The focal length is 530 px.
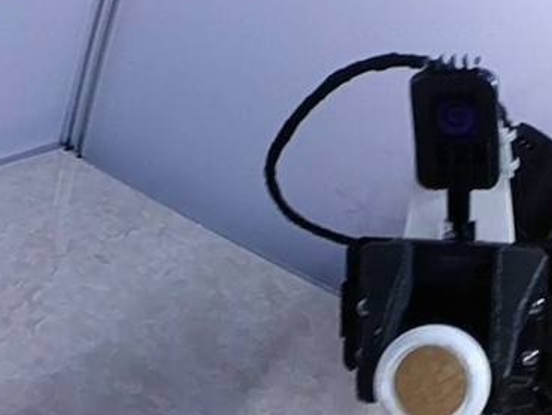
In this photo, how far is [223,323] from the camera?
54.3 centimetres

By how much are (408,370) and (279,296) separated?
1.656 ft

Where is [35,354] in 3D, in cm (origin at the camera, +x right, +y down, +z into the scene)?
(-20.6, 12.4, 40.7)

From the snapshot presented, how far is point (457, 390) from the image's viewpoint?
4.80 inches

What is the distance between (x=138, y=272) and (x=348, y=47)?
38.8 centimetres

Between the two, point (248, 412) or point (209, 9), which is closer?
point (248, 412)

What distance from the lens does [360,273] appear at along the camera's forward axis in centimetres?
21.8

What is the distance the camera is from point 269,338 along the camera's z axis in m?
0.546

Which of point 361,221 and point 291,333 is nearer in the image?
point 291,333

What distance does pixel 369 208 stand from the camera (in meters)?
0.716

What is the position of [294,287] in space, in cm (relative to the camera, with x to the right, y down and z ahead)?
(2.3, 10.0, 65.6)

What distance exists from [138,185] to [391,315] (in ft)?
2.387

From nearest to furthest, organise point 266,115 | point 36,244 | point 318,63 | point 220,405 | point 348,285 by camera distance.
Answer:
point 348,285
point 220,405
point 36,244
point 318,63
point 266,115

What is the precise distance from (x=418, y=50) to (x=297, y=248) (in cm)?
32.9

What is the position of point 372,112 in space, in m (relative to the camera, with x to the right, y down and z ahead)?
(0.126, -0.125, 0.680)

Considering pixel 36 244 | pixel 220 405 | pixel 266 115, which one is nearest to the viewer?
pixel 220 405

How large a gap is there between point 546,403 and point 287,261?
0.431 metres

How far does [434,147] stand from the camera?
7.97 inches

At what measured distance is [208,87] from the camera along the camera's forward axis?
0.757 metres

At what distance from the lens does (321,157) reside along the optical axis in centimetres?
72.2

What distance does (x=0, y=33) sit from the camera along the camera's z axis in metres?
0.604

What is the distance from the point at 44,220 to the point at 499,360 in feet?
1.857

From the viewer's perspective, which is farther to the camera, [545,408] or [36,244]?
[36,244]
